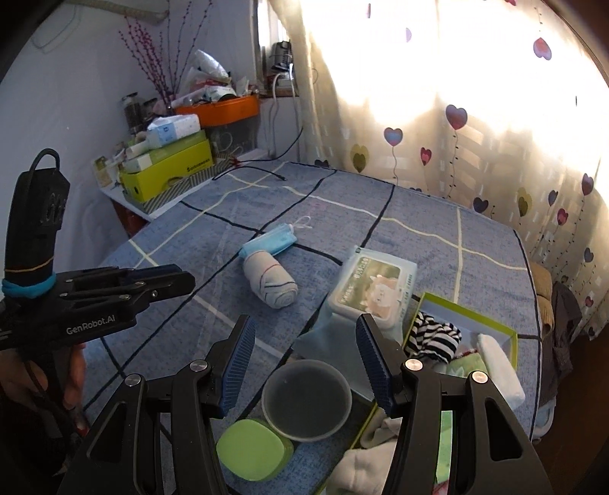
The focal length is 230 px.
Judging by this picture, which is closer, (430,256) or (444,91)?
(430,256)

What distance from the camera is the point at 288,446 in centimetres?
13.8

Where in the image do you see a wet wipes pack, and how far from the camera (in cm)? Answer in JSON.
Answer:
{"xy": [372, 288], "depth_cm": 22.0}

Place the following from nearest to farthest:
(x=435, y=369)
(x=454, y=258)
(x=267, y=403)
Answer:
(x=267, y=403), (x=435, y=369), (x=454, y=258)

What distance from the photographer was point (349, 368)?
0.190 m

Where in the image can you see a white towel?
[498, 365]

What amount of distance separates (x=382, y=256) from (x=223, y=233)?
0.278 metres

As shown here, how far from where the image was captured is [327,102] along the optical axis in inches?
20.19

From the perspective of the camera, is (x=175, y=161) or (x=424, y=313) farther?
(x=175, y=161)

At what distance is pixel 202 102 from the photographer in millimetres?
572

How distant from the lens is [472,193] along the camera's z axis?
0.477 meters

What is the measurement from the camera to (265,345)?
252 mm

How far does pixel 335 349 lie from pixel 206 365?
146mm

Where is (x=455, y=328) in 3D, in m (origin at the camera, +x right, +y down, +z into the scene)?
(0.164, 0.075, 0.207)

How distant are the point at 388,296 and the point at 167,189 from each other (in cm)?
57.5

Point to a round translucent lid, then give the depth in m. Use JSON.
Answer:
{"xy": [306, 399], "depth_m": 0.161}

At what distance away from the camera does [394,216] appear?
427 mm

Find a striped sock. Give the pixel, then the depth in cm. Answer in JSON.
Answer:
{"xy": [433, 338], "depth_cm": 18.8}

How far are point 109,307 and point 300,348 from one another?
0.561 feet

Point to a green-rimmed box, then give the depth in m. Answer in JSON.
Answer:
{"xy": [472, 316], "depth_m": 0.228}

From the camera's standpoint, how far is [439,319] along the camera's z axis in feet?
0.838

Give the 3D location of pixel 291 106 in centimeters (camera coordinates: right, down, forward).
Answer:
(-3.9, -49.8, 64.8)
